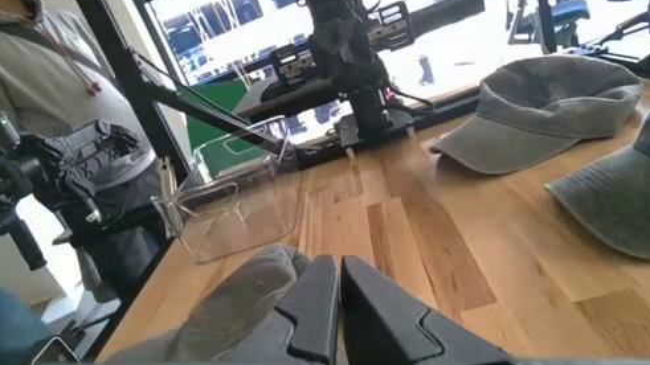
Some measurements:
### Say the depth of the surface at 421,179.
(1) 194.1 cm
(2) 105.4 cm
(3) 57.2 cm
(3) 57.2 cm

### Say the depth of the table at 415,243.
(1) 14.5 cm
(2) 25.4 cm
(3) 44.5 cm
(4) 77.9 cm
(3) 44.5 cm

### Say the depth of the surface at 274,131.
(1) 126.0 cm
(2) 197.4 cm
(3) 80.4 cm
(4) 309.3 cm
(3) 80.4 cm

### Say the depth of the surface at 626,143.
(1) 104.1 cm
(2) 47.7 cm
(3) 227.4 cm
(2) 47.7 cm

